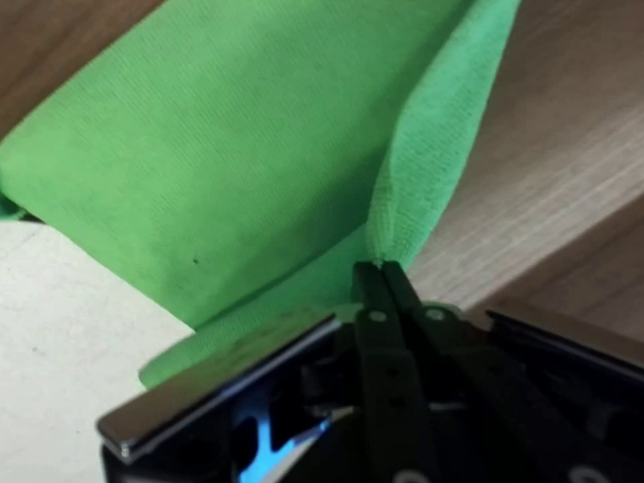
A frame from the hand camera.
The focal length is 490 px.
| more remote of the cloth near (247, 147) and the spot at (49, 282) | the spot at (49, 282) |
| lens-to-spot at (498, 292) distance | 27.1 centimetres |
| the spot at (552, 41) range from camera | 20.6 centimetres |
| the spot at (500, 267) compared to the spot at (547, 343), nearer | the spot at (547, 343) |
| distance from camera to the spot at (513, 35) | 20.3 centimetres |
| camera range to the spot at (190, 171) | 21.3 centimetres |
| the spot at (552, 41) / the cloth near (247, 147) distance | 13.3 centimetres |
